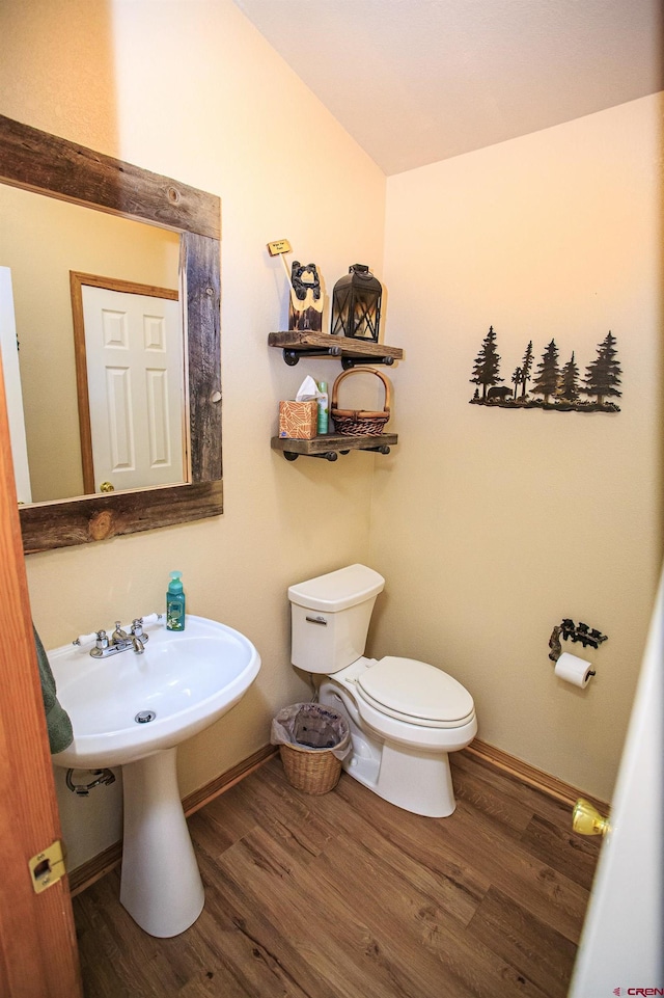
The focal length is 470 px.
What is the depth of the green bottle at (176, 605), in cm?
145.1
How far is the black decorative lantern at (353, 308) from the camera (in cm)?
176.7
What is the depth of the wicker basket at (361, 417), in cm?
186.8
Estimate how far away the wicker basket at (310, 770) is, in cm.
181.0
